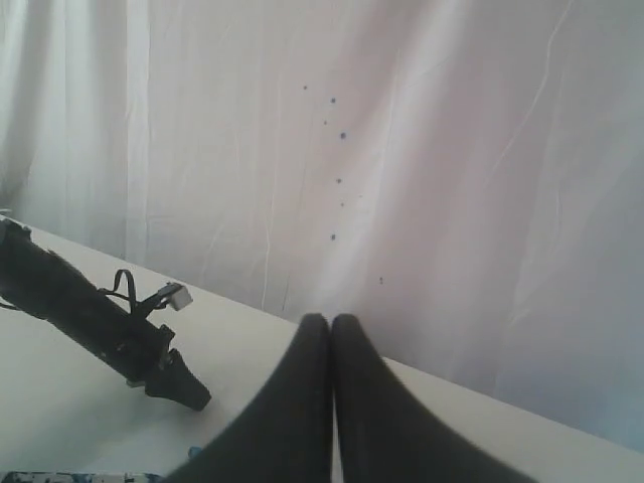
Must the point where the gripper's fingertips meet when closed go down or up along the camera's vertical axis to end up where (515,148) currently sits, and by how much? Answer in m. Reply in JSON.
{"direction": "up", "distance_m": 0.140}

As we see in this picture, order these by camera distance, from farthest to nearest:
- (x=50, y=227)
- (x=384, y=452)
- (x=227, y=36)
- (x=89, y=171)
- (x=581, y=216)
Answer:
(x=50, y=227) → (x=89, y=171) → (x=227, y=36) → (x=581, y=216) → (x=384, y=452)

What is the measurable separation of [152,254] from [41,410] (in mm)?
593

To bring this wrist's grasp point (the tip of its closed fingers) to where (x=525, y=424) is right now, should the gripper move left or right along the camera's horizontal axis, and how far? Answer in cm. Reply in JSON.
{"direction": "right", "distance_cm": 28.3}

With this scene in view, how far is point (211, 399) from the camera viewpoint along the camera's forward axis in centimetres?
64.1

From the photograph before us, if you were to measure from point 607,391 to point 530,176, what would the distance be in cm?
33.8

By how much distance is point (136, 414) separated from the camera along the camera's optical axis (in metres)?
0.596

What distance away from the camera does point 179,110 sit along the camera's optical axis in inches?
40.88

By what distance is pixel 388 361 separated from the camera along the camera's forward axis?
0.805m

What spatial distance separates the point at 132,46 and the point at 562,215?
2.976 feet

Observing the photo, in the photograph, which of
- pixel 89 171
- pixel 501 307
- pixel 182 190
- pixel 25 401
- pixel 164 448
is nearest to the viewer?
pixel 164 448

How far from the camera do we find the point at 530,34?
0.705 meters

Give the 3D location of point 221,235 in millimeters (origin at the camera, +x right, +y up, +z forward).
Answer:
(-208, -32, 1040)

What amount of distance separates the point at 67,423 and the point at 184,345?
0.208 metres

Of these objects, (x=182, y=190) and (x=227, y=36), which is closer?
(x=227, y=36)

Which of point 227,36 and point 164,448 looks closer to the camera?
point 164,448

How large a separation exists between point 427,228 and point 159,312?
18.53 inches

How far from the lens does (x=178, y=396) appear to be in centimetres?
59.2

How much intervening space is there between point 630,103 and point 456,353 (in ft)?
1.500

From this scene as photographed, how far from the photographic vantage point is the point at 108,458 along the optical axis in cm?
52.6

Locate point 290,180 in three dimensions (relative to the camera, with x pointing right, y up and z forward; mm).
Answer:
(-58, 76, 939)

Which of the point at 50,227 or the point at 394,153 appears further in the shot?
the point at 50,227

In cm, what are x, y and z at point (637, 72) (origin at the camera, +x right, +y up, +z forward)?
(41.5, 19.4, 65.6)

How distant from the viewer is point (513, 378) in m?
0.803

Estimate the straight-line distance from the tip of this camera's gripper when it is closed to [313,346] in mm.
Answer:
23

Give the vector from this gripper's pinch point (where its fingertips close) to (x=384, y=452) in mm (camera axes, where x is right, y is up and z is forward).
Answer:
(7, 4, -55)

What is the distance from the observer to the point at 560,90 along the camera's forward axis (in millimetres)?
700
